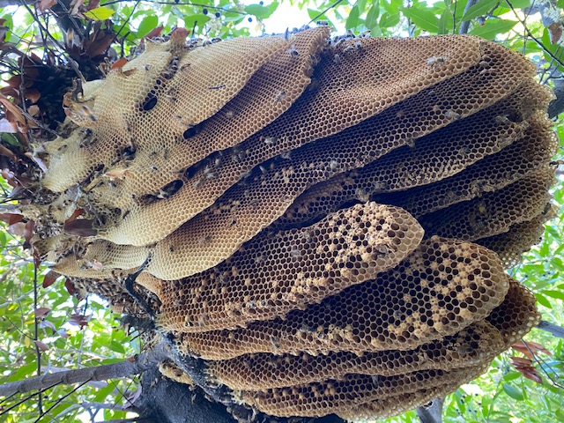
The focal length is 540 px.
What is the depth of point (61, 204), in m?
0.542
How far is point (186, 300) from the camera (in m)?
0.490
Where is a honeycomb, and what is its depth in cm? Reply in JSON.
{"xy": [376, 308], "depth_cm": 41.0}
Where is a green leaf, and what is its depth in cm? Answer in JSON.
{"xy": [493, 28], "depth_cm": 61.2}
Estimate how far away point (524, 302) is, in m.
0.407
